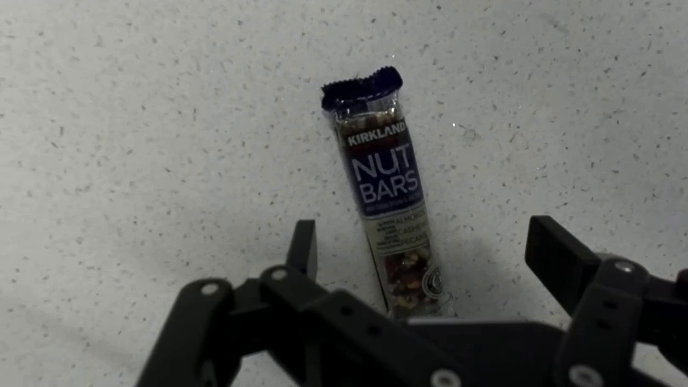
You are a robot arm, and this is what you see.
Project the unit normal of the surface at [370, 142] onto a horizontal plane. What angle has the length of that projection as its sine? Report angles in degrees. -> 7
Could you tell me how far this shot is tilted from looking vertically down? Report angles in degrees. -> 13
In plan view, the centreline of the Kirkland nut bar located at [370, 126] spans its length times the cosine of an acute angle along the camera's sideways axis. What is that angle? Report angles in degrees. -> 77
